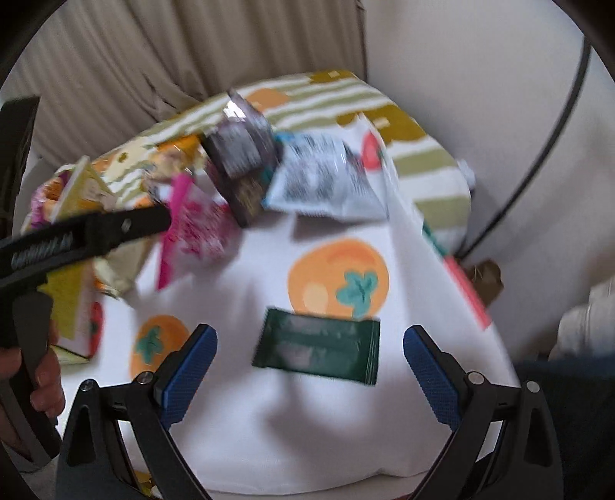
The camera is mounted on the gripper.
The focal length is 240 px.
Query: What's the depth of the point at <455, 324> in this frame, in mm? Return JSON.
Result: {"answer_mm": 121}
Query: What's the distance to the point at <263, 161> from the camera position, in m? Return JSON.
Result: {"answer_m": 0.200}
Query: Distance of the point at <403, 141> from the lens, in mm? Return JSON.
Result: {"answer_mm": 535}
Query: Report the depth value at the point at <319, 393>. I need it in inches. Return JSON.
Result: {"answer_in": 6.4}
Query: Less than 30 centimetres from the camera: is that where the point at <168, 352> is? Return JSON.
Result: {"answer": true}
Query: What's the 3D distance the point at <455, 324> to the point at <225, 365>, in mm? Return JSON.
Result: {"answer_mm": 183}
